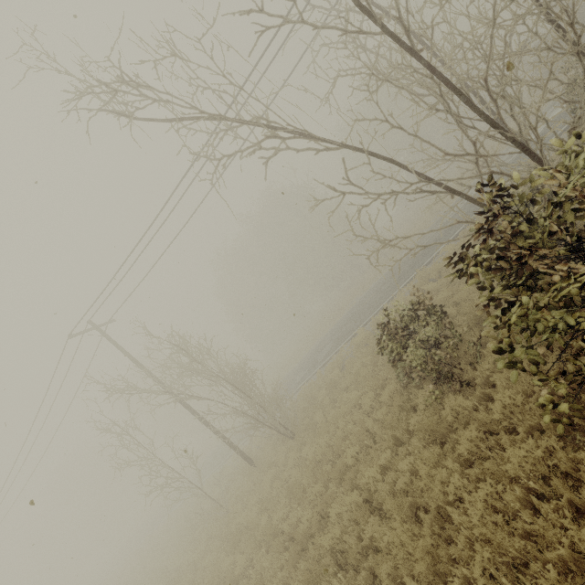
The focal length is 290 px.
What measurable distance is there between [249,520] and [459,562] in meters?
9.79

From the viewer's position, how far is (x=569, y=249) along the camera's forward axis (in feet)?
13.3

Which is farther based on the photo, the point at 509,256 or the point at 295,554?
the point at 295,554

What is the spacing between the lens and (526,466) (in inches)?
180

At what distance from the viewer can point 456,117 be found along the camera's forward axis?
5.75m

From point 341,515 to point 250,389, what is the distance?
8.04 meters

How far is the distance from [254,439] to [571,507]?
17.5 m

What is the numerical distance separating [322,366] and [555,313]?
55.6 ft

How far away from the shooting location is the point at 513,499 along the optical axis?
14.5 ft

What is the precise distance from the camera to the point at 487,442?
223 inches

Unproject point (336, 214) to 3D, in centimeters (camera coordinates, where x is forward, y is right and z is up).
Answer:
(2728, 413, 729)

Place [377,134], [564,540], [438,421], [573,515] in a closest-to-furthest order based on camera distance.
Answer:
[564,540] → [573,515] → [438,421] → [377,134]

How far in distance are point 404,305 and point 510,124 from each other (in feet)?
83.6

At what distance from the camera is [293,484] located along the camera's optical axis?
33.2 feet

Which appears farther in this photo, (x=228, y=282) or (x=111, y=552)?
(x=111, y=552)

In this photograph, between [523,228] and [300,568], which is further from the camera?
[300,568]

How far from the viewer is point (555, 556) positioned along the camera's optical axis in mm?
3602

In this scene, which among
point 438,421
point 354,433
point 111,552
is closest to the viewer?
point 438,421
